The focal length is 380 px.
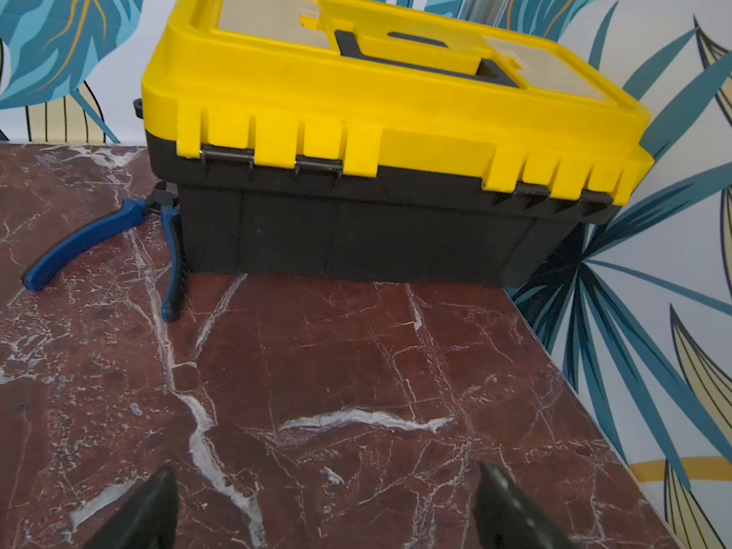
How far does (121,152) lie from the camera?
38.7cm

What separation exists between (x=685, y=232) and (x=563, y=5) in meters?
0.24

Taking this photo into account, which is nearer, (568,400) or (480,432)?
(480,432)

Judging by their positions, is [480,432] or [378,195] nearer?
[378,195]

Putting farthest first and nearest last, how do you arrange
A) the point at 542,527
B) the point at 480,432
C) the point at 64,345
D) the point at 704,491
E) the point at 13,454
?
the point at 704,491 > the point at 480,432 > the point at 64,345 > the point at 13,454 > the point at 542,527

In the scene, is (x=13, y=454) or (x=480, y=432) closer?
(x=13, y=454)

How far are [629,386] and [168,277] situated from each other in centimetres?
41.7

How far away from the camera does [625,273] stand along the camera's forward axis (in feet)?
1.20

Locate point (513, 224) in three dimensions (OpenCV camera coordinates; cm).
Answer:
(12.0, -3.9, 32.8)

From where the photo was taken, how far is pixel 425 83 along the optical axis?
9.15 inches

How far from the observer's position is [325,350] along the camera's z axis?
0.30 meters

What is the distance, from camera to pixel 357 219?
292mm

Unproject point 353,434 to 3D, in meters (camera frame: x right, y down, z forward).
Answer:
(-0.011, 0.105, 0.267)

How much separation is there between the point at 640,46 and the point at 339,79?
0.28 meters

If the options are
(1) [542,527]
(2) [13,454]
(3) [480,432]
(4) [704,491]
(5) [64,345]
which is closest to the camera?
(1) [542,527]

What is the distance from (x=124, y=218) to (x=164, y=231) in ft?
0.13

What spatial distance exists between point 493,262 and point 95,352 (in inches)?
13.26

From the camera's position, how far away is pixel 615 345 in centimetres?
37.6

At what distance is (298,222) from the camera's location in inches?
11.22

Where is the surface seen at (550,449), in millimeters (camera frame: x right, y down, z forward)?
(138, 124, 307)

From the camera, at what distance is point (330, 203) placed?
274 mm

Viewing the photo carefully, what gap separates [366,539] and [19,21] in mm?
504

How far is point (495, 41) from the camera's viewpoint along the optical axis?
1.074 feet
